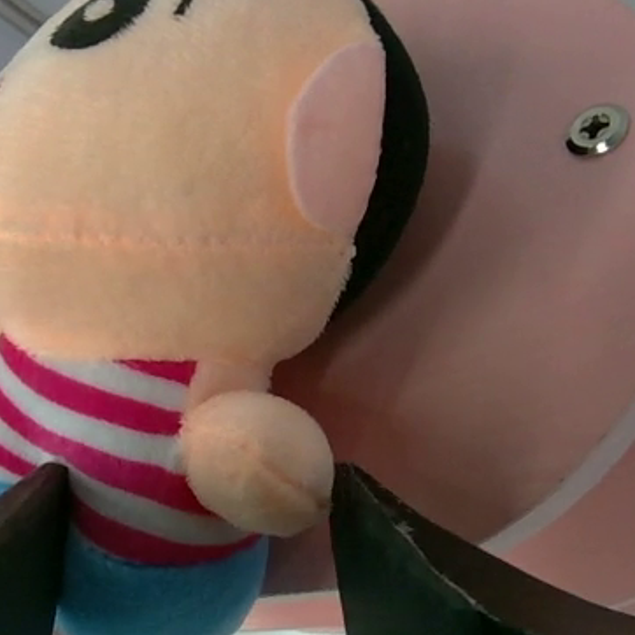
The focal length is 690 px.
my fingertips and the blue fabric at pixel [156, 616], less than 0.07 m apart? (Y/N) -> Y
